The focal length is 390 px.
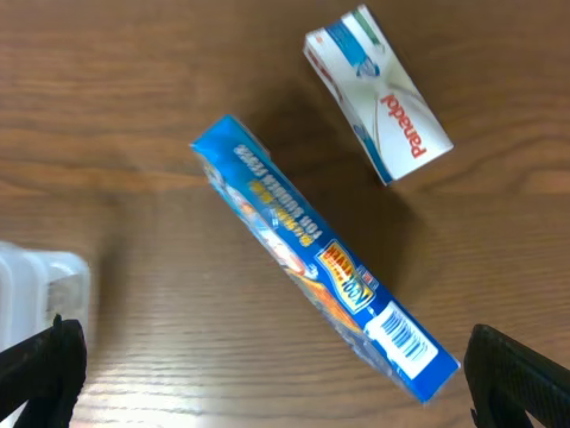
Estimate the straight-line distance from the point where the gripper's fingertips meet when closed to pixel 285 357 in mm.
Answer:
200

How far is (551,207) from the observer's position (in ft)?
0.974

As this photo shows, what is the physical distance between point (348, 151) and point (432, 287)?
11.9 centimetres

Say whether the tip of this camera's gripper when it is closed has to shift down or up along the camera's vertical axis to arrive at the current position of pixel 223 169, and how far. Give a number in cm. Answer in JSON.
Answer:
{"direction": "up", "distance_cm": 5.6}

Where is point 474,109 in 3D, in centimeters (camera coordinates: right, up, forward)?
(14.6, 8.0, 29.9)

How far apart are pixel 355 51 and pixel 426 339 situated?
0.631 ft

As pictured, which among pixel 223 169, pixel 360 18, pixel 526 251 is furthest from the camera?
pixel 526 251

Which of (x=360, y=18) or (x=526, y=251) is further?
(x=526, y=251)

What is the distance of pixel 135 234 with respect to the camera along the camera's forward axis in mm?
284

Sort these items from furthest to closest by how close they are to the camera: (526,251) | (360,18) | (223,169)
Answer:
(526,251) → (360,18) → (223,169)

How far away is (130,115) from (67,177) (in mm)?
66

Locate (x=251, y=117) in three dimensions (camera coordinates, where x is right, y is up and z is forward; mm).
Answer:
(-26, 74, 292)

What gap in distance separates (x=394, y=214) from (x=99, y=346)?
0.785 ft

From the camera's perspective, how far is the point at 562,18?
0.307 m

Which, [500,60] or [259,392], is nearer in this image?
[259,392]

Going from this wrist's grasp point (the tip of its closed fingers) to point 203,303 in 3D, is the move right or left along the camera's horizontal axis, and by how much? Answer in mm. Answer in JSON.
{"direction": "left", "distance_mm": 57}

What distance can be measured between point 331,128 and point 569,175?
0.611ft

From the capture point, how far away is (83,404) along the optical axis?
0.274 m

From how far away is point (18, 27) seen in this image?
28.9 cm

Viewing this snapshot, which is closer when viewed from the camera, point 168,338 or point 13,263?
point 13,263

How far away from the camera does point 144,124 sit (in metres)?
0.289

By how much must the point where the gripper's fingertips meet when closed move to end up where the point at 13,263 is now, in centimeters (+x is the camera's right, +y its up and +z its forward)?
(-13.5, 0.9, 9.5)

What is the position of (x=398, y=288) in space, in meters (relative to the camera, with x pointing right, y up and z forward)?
(0.084, -0.055, 0.288)

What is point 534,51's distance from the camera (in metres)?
0.305

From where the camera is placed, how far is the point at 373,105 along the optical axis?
0.264m

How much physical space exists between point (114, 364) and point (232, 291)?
100 mm

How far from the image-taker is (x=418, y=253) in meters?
0.290
